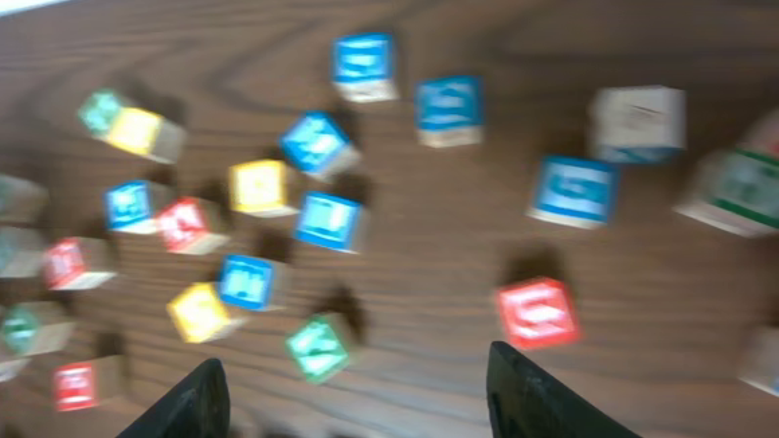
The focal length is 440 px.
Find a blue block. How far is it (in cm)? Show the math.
Pixel: (329, 219)
Edge pixels: (301, 213), (358, 229)
Size in pixels = sqrt((358 - 301)^2 + (229 - 213)^2) = 59 px
Physical size: about 3.6 cm
Depth = focal length * physical size / size in pixels = 440 * 3.6 / 59 = 26.8 cm
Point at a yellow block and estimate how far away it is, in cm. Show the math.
Pixel: (136, 128)
Edge pixels: (126, 149), (141, 109)
Size in pixels = sqrt((141 - 126)^2 + (149 - 109)^2) = 43 px
Physical size: about 3.1 cm
Depth = focal length * physical size / size in pixels = 440 * 3.1 / 43 = 31.7 cm
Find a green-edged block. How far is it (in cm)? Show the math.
Pixel: (320, 347)
Edge pixels: (305, 325), (337, 371)
Size in pixels = sqrt((337 - 305)^2 + (371 - 325)^2) = 56 px
Physical size: about 3.2 cm
Depth = focal length * physical size / size in pixels = 440 * 3.2 / 56 = 25.1 cm
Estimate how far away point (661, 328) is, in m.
0.23
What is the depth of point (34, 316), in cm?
32.2
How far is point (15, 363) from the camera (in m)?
0.35
